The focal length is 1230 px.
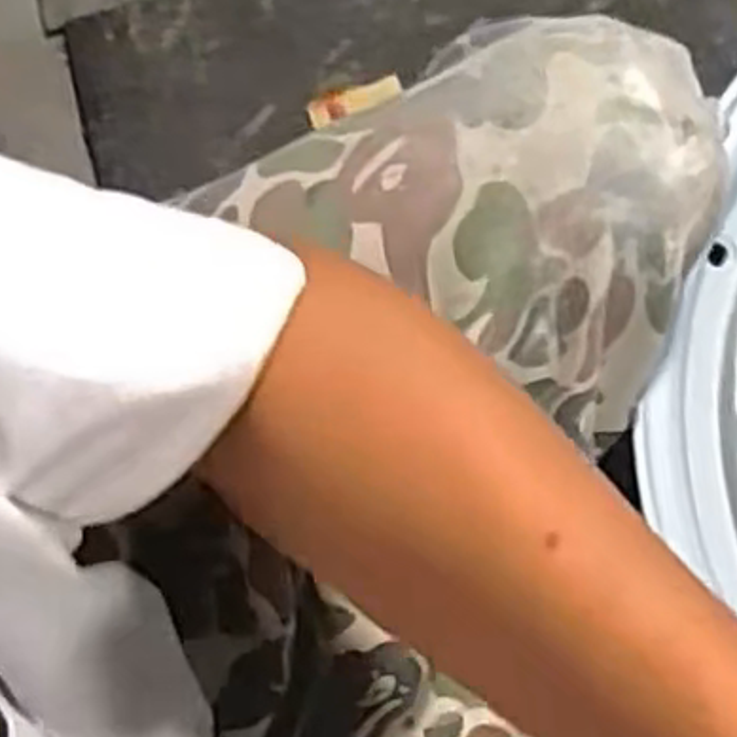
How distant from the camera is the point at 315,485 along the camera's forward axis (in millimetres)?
294

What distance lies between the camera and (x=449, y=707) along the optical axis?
1.632 ft

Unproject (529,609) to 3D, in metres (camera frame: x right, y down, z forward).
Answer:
(0.031, 0.047, 0.236)

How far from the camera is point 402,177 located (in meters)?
0.421

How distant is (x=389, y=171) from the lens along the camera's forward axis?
1.384 feet

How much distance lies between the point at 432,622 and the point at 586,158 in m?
0.190

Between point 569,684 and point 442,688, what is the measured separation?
0.281 m

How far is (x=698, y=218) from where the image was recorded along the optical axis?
42.0cm

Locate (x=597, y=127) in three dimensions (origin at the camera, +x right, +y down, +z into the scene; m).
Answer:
(0.076, -0.079, 0.408)

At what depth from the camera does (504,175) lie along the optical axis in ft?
1.346

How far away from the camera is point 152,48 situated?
931 mm

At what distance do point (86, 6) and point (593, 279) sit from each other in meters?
0.653

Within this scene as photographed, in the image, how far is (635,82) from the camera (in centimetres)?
41.3

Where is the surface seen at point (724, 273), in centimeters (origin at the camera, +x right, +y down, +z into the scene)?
(15.7, -4.1, 53.4)

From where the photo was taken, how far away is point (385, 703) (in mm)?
443

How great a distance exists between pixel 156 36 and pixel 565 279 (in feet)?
1.958
